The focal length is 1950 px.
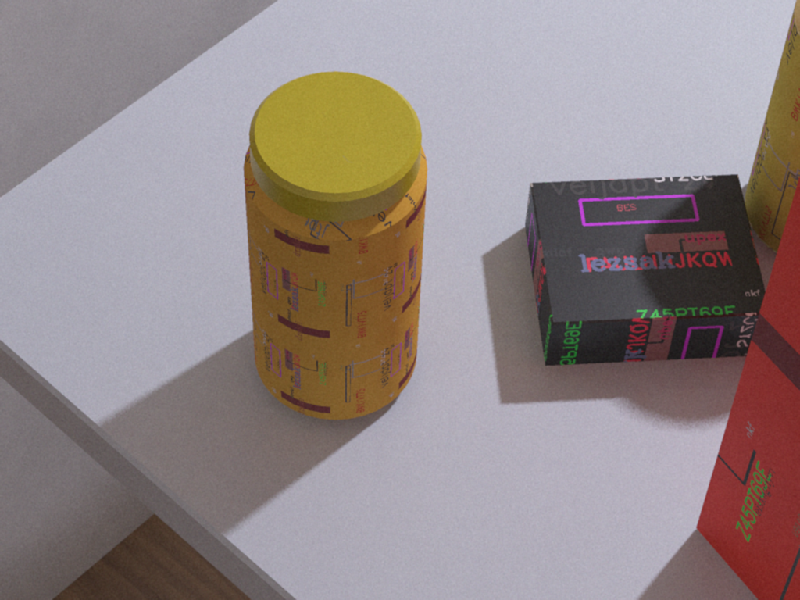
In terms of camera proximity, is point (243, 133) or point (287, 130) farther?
point (243, 133)

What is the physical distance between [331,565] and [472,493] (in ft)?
0.206

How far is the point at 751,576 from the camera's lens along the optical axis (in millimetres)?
724

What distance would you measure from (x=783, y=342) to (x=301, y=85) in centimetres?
19.2

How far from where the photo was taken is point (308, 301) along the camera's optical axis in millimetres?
705

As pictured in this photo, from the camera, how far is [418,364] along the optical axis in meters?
0.789

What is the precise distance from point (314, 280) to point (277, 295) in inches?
0.94

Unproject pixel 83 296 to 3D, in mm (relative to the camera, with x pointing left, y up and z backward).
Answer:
(131, 1, -805)

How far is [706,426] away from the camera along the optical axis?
30.52 inches

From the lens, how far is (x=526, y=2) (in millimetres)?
914

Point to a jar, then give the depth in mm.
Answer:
(335, 242), 675 mm

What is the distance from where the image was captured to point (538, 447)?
76.7cm

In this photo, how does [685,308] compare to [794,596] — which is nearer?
[794,596]

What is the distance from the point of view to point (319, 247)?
678 mm

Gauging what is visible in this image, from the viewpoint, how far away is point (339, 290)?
27.45 inches

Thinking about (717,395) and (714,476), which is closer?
(714,476)

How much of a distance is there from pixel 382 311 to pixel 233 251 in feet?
0.411

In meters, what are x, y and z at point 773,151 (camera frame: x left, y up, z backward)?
(-0.151, 0.060, -0.791)
